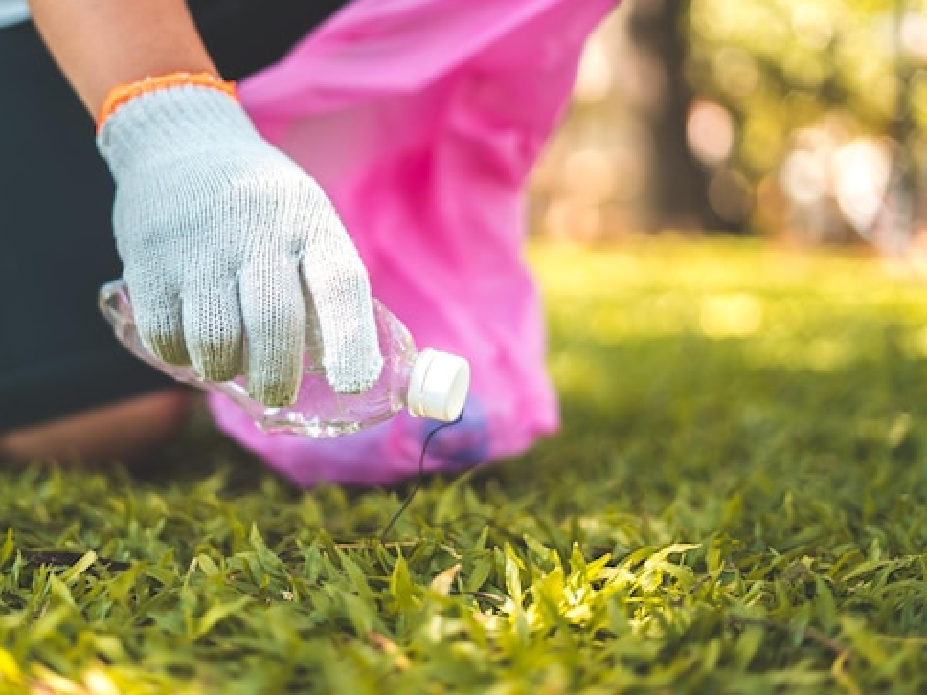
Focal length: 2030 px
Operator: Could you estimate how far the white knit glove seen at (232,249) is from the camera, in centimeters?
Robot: Approximately 90.6 centimeters.
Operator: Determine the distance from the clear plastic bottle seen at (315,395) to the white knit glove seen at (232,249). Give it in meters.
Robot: Estimated: 0.157 meters.
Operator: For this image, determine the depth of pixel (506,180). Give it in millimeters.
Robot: Pixel (506,180) sits about 1305 millimeters away.
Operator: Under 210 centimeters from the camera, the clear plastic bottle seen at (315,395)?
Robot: Yes
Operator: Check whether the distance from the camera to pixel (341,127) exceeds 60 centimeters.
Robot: Yes
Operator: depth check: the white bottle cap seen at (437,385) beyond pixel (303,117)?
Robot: No
